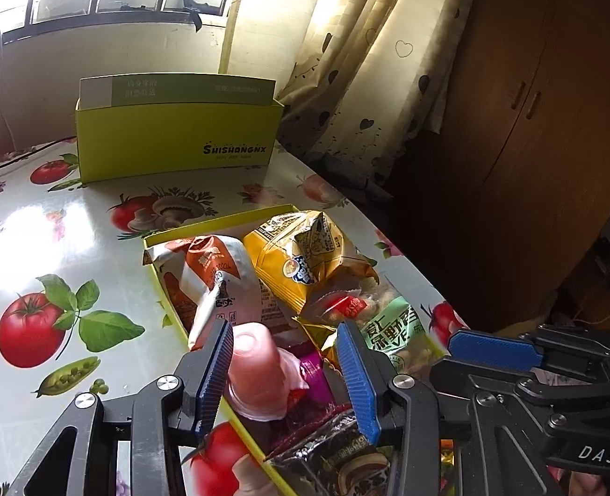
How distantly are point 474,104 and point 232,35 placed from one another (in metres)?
0.736

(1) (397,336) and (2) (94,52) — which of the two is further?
(2) (94,52)

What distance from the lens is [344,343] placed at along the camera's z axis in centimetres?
10.7

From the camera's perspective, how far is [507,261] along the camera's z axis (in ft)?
2.405

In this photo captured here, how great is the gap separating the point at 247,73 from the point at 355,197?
398 mm

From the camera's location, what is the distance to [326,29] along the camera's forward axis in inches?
21.07

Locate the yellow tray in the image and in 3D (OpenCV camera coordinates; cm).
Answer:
[196, 226], at (-8.9, -1.8, 22.4)

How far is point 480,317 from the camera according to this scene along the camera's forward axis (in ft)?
2.718

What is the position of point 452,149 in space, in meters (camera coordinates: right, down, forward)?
(0.482, -0.318, 0.806)

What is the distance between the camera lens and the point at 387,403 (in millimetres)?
73

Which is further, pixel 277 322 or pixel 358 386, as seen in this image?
pixel 277 322

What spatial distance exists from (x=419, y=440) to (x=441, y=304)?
10.73 inches

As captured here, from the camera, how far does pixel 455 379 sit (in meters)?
0.112

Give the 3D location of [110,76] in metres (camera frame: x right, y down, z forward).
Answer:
(-0.200, -0.184, 0.210)

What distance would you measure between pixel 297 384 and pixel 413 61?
0.837 m

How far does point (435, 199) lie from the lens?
887 mm

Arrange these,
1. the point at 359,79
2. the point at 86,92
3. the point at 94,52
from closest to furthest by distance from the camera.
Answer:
the point at 86,92, the point at 94,52, the point at 359,79

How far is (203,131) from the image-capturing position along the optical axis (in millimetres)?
324
